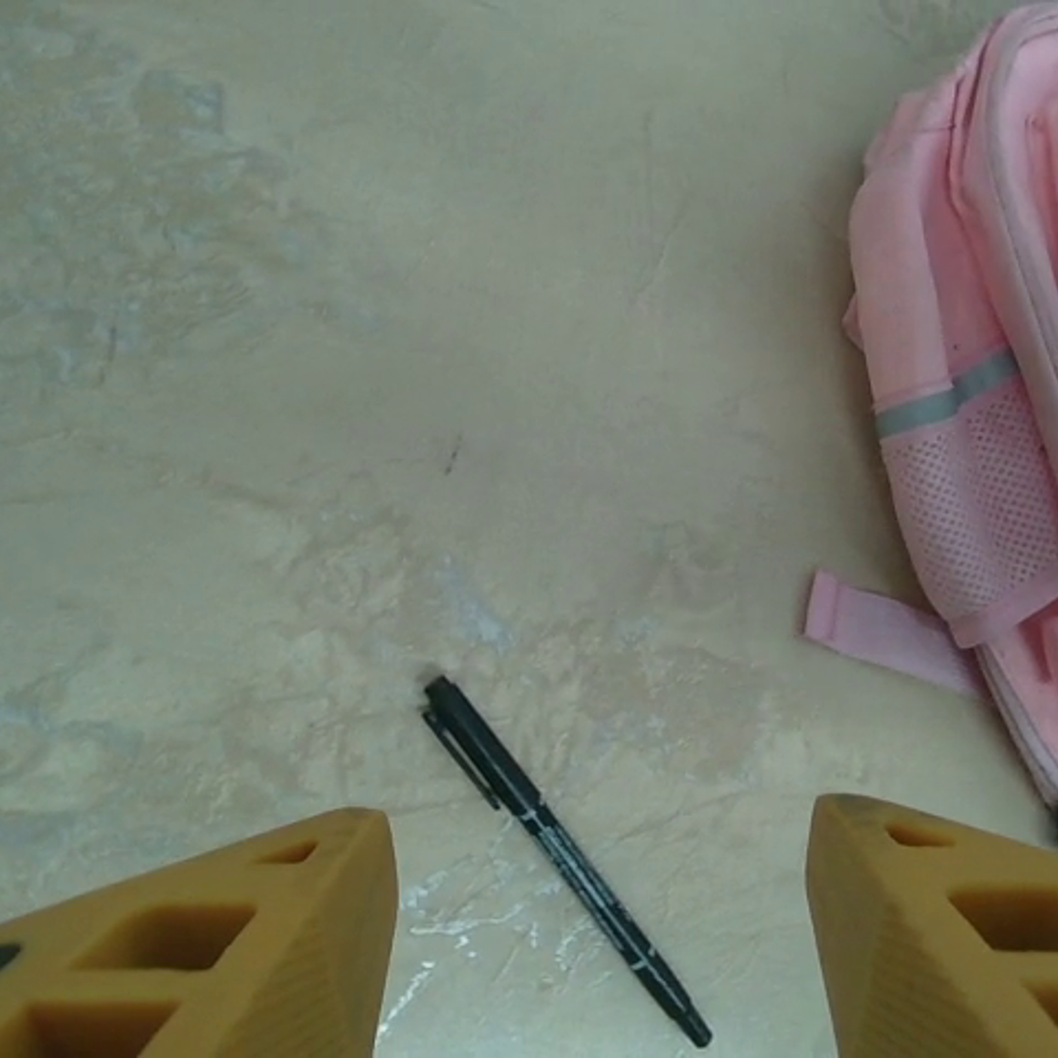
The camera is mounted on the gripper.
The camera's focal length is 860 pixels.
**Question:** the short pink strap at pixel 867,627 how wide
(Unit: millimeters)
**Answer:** 25

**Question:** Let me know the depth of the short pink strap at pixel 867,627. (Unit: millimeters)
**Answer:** 318

